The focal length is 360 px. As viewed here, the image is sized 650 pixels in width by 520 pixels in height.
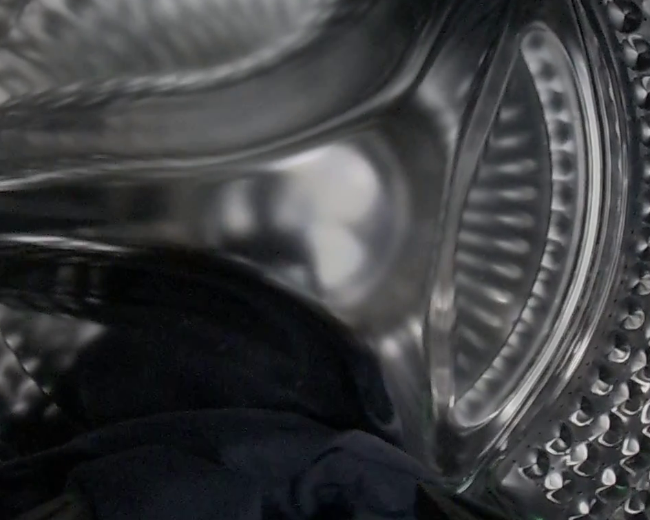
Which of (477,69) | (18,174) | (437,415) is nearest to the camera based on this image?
(18,174)

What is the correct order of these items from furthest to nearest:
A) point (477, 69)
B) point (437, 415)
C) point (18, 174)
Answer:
point (437, 415)
point (477, 69)
point (18, 174)

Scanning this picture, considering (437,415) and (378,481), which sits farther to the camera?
(437,415)

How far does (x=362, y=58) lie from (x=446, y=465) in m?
0.256

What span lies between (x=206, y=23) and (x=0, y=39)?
104mm

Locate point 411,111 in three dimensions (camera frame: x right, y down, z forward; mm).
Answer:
(40, -67, 159)

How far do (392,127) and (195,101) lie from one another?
85mm

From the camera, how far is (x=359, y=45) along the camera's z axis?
14.7 centimetres

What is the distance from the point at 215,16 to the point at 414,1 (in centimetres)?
9.3

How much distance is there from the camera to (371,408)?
18.8 cm

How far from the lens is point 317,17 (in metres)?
0.145

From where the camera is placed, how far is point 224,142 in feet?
0.440

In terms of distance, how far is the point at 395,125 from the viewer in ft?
0.523

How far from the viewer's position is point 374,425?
0.190 meters

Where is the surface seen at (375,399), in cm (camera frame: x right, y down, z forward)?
(2.9, 7.5, 18.8)

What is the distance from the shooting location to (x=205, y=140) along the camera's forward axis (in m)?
0.132

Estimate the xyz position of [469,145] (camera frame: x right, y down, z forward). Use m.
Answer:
(0.072, -0.057, 0.173)

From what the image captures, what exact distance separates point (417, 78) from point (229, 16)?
8.6 cm

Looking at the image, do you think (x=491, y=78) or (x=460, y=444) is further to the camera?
(x=460, y=444)

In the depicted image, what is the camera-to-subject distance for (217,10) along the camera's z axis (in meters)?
0.137

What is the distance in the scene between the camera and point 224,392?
0.528 ft

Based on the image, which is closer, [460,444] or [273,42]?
[273,42]
